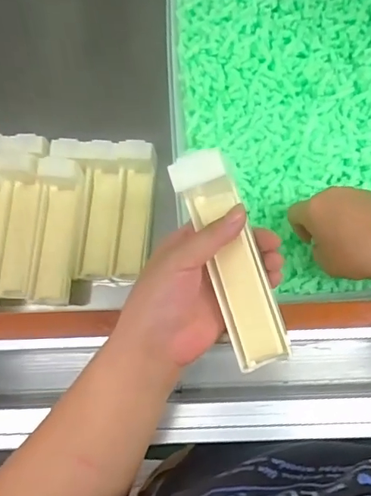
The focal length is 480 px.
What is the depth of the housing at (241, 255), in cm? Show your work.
Opposite edges: (191, 150), (269, 362)
Actual span ≈ 14.8 cm
Span in pixels = √((269 − 191)² + (362 − 150)²) = 226 px
Depth = focal length × actual span ÷ span in pixels = 480 × 14.8 ÷ 226 = 31.4 cm
